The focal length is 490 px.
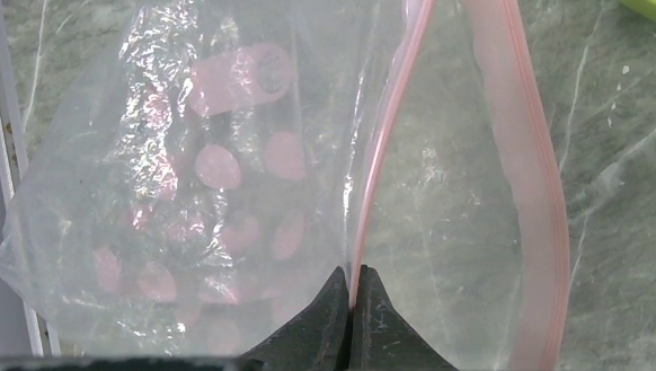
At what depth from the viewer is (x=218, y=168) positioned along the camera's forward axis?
1.047 feet

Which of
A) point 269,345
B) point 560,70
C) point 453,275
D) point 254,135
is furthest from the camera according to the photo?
point 254,135

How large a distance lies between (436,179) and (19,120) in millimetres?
311

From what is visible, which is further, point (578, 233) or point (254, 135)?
point (254, 135)

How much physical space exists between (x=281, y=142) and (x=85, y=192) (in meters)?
0.144

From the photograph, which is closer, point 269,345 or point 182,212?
point 269,345

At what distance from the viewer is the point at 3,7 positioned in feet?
1.229

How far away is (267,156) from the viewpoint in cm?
31.0

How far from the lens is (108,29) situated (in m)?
0.351

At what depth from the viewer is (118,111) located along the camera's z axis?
0.344 metres

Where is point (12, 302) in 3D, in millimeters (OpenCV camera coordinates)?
(-257, 97, 419)

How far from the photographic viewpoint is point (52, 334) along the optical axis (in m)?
0.396

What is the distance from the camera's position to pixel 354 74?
11.78 inches

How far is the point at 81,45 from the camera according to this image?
1.175 ft

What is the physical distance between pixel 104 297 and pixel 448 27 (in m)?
0.285

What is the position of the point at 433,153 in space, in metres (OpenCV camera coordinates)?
(0.064, -0.019, 0.291)

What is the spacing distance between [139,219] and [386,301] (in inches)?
10.33

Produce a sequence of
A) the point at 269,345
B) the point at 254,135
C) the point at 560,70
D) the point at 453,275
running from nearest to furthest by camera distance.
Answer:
the point at 269,345 → the point at 560,70 → the point at 453,275 → the point at 254,135

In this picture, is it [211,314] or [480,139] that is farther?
[211,314]

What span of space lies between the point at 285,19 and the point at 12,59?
0.207 m

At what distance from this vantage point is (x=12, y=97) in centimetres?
38.6

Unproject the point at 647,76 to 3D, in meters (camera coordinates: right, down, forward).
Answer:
(0.176, -0.061, 0.254)

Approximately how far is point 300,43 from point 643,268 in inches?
9.60
